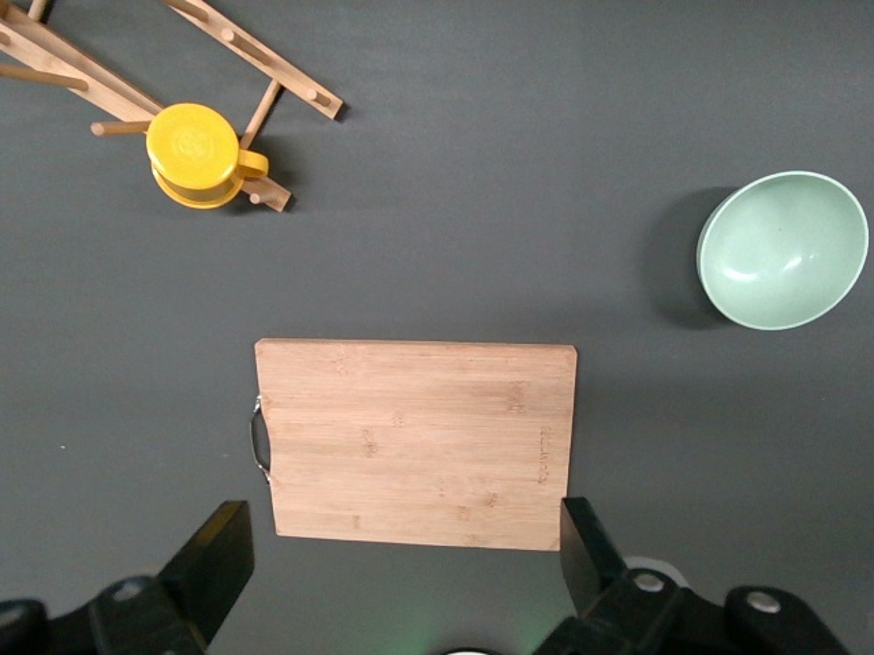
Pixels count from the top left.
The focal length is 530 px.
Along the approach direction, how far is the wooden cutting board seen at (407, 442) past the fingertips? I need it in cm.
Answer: 39.7 cm
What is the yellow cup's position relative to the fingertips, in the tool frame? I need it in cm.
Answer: 17.8 cm left / 17.0 cm up / 26.4 cm forward
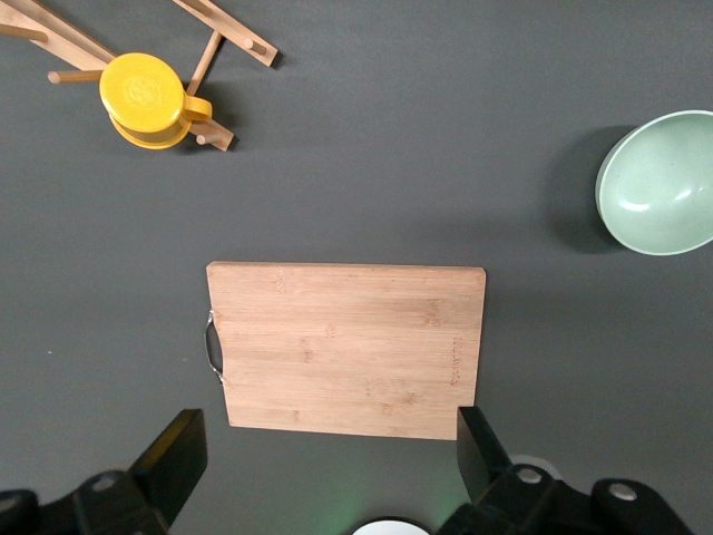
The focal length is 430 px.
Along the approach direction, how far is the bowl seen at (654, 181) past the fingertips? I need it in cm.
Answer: 28.8 cm
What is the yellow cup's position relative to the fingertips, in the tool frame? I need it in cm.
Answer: 17.4 cm left / 19.0 cm up / 22.4 cm forward
